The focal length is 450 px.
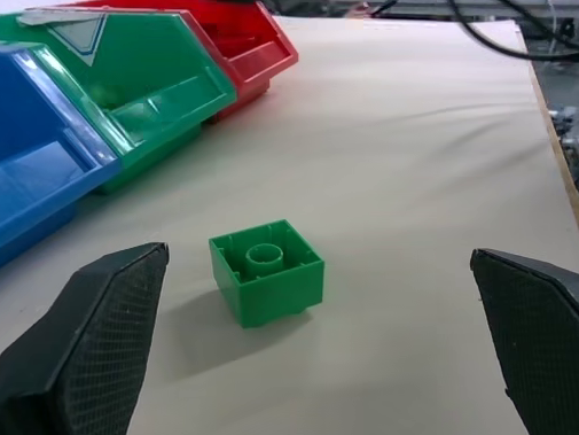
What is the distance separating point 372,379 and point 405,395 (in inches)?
0.43

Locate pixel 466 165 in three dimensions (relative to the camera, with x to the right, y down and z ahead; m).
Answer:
(0.102, -0.030, 0.262)

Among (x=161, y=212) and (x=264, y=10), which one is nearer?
(x=161, y=212)

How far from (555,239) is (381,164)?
10.2 cm

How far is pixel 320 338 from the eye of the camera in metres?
0.15

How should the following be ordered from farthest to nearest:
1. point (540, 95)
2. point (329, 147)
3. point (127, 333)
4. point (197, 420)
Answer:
point (540, 95)
point (329, 147)
point (197, 420)
point (127, 333)

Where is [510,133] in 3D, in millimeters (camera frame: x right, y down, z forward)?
(148, -56, 302)

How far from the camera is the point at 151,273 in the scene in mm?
90

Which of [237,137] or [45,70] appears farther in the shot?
[237,137]

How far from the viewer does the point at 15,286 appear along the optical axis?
176mm

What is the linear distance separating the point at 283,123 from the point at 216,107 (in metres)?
0.07

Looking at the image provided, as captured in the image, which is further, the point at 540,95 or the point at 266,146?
the point at 540,95

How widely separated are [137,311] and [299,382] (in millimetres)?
69

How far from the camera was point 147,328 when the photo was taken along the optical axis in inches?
3.48

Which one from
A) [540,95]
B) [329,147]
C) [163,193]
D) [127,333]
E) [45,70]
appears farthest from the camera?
[540,95]

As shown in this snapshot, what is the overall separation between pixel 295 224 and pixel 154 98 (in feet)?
0.36

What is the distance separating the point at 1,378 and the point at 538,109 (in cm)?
37.6

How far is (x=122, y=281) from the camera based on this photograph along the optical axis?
0.249 feet

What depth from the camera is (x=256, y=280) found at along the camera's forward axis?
140 mm

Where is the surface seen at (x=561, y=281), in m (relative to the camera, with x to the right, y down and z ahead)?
(0.045, 0.011, 0.073)

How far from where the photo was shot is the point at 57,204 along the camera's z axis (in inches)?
7.05

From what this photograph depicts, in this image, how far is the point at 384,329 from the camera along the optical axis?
152 millimetres

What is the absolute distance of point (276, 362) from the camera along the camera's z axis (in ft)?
0.46
